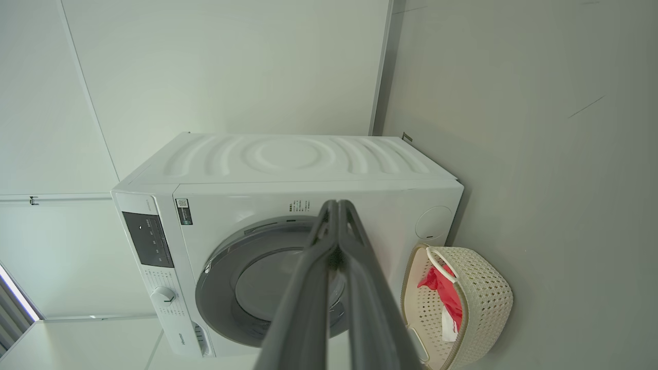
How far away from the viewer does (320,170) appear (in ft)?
2.134

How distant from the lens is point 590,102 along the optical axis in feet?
1.164

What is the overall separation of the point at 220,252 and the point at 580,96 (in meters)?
0.706

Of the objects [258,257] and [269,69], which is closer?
[258,257]

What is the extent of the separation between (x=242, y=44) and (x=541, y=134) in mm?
854

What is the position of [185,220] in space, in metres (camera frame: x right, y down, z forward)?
(-0.314, 0.032, 0.559)

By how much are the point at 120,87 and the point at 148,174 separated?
1.629ft

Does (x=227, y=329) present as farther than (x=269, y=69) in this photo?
No

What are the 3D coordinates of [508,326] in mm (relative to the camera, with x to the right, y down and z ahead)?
(371, 247, 507)

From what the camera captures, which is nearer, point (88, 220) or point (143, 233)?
point (143, 233)

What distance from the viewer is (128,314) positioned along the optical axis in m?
1.610

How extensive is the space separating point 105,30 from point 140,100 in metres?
0.217

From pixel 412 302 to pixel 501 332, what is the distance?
0.204 m

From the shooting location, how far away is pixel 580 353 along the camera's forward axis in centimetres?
36.9

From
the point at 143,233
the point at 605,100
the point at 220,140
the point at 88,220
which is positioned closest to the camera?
the point at 605,100

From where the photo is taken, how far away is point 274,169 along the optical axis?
25.53 inches

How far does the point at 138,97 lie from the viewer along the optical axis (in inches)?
34.20

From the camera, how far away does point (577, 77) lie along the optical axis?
14.19 inches

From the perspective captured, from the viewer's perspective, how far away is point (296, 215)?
581 mm

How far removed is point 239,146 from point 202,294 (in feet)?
1.411

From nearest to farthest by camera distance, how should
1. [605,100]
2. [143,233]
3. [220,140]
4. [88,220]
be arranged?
[605,100] < [143,233] < [220,140] < [88,220]

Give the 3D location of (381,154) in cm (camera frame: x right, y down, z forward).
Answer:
(15.6, -15.0, 74.7)

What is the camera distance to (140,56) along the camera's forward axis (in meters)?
0.792
